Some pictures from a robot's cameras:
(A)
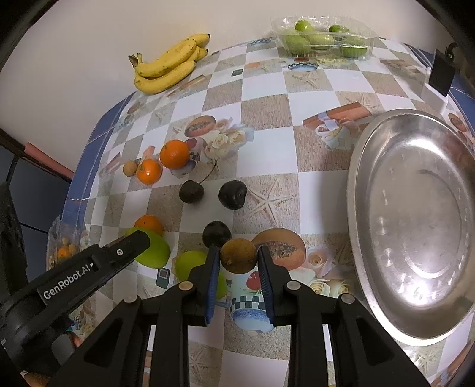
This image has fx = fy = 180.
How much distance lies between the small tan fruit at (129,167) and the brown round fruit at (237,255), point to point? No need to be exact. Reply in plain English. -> The real-world distance between the small tan fruit at (129,167) and the brown round fruit at (237,255) is approximately 25 cm.
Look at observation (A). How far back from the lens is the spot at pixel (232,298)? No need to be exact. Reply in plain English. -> The camera's distance to the spot at pixel (232,298) comes out to 16 cm.
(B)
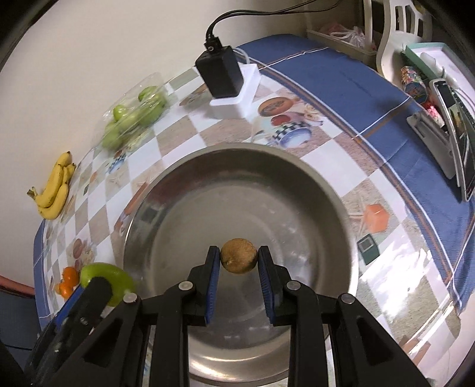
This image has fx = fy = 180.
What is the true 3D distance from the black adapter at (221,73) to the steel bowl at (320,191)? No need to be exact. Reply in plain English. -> Going straight from the black adapter at (221,73) to the steel bowl at (320,191) covers 17 cm.
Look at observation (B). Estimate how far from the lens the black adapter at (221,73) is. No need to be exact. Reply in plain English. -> The camera's distance to the black adapter at (221,73) comes out to 18 cm.
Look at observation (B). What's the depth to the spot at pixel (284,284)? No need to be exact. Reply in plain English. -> In camera coordinates, the spot at pixel (284,284) has a depth of 8 cm.
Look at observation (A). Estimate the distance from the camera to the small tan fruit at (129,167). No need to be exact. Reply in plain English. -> The distance between the lens and the small tan fruit at (129,167) is 26 cm.
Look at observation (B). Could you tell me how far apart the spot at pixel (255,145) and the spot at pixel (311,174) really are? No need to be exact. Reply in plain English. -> The direct distance between the spot at pixel (255,145) and the spot at pixel (311,174) works out to 6 cm.
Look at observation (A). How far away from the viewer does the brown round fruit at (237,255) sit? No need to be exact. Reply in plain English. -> Looking through the camera, the brown round fruit at (237,255) is about 12 cm away.
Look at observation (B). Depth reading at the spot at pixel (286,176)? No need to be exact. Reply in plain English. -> The distance between the lens and the spot at pixel (286,176) is 16 cm.
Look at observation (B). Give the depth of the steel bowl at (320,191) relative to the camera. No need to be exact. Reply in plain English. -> Seen from the camera, the steel bowl at (320,191) lies at a depth of 14 cm.
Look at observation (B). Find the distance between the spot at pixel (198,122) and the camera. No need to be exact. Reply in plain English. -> Along the camera's viewing axis, the spot at pixel (198,122) is 26 cm out.
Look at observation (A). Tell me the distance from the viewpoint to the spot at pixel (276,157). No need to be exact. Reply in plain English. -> The z-distance from the camera to the spot at pixel (276,157) is 19 cm.
